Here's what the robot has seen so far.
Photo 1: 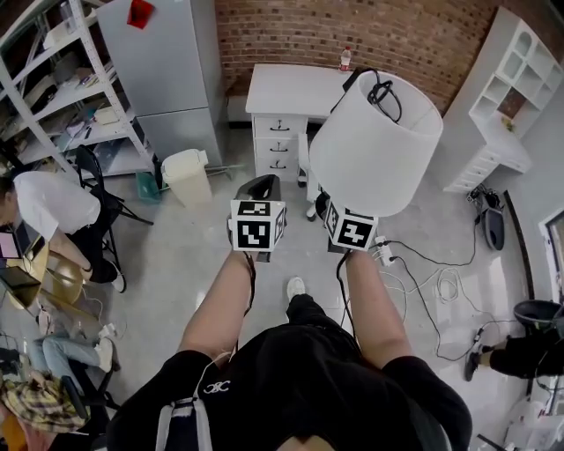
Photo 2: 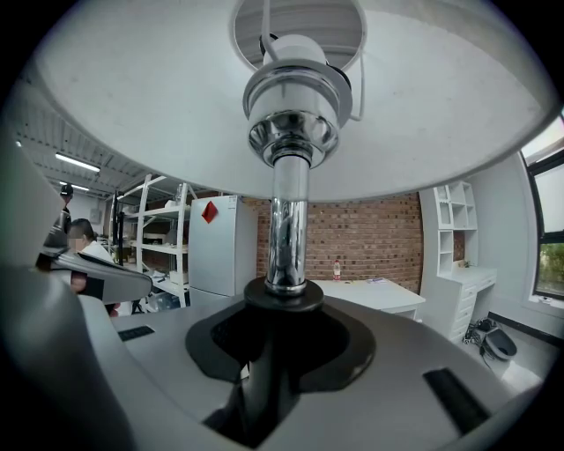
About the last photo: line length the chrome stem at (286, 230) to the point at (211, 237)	116.8 centimetres
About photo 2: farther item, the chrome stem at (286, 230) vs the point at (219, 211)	the point at (219, 211)
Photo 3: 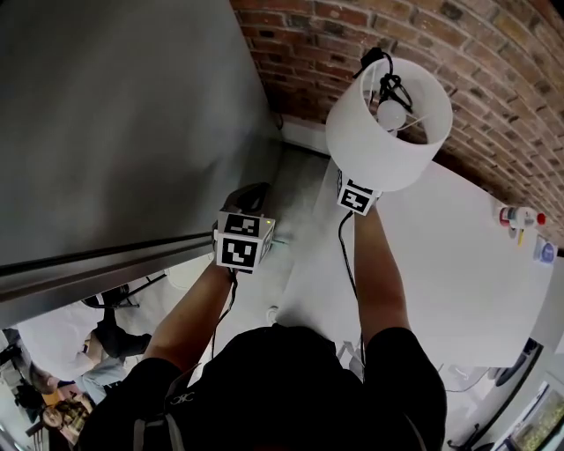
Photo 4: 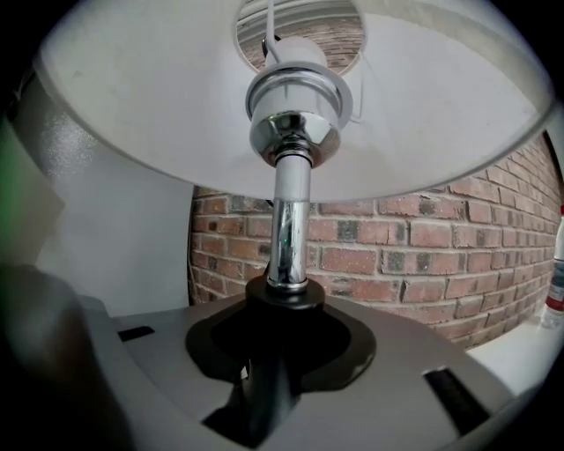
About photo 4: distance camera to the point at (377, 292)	21.7 centimetres
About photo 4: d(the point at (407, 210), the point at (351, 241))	13.5 centimetres
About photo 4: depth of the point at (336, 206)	25.8 centimetres
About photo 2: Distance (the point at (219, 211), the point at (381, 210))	173.2 centimetres
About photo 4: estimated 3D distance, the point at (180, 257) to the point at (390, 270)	48.9 centimetres
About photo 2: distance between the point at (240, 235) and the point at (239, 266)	27.3 centimetres
